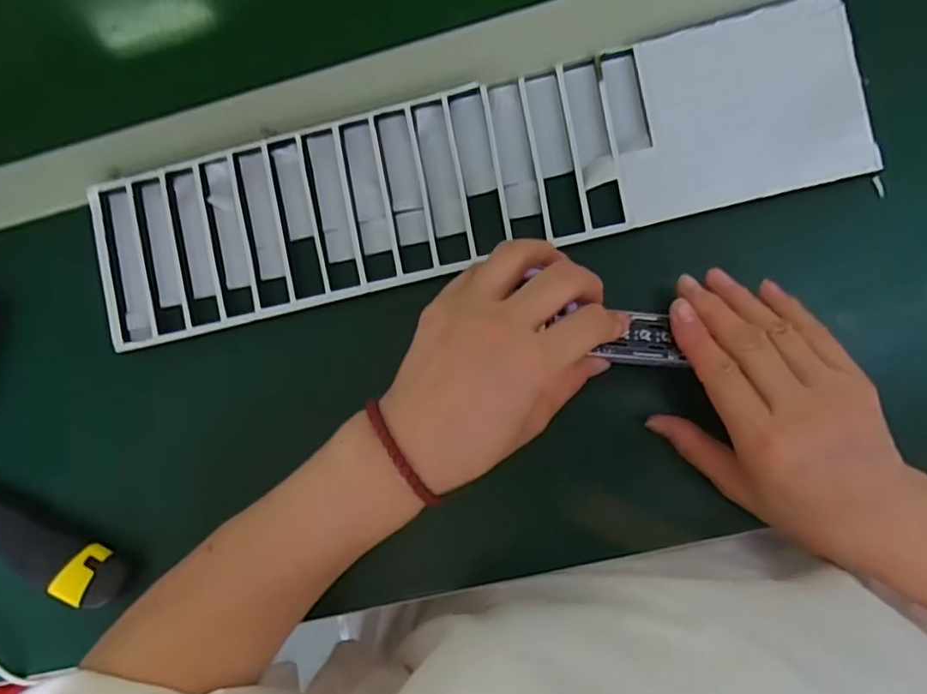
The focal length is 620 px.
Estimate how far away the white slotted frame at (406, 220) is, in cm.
38.8
